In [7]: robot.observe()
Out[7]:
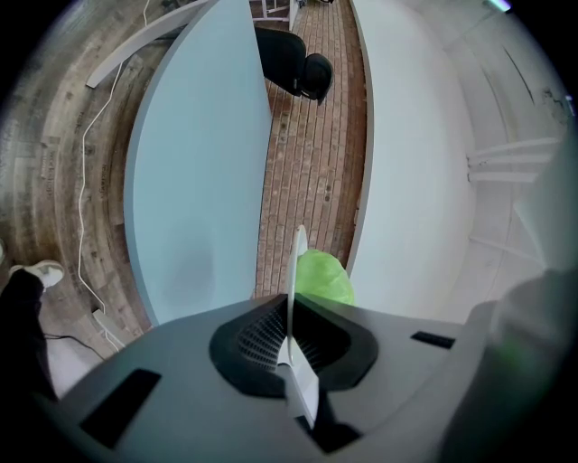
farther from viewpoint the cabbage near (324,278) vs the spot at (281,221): the spot at (281,221)
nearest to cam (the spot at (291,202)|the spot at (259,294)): the spot at (291,202)
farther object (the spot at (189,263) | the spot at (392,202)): the spot at (392,202)
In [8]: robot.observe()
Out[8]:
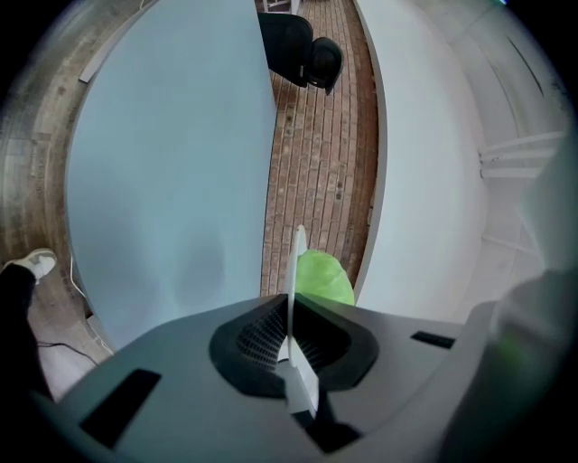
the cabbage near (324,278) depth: 4.6 inches
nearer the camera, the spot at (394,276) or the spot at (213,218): the spot at (213,218)
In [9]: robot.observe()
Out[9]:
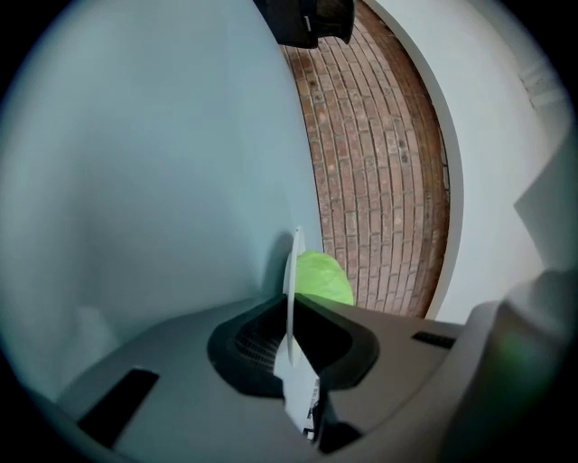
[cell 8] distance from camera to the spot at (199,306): 8.8 inches
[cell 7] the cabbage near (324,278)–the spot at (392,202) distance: 36.7 inches
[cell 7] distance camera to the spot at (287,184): 33.3 inches
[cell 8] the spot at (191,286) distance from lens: 8.1 inches
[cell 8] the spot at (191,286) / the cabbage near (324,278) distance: 9.1 inches
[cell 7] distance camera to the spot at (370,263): 33.1 inches
